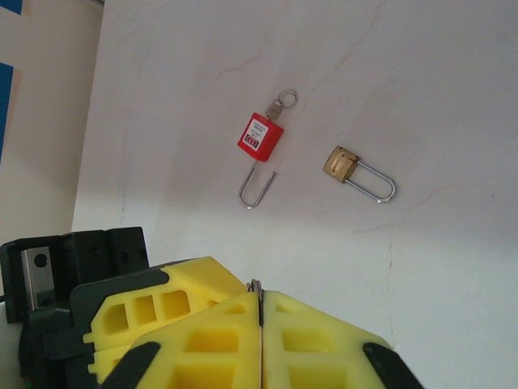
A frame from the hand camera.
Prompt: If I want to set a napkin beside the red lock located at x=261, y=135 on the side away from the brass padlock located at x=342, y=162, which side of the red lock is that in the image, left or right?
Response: left

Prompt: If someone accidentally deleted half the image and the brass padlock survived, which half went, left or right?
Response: left

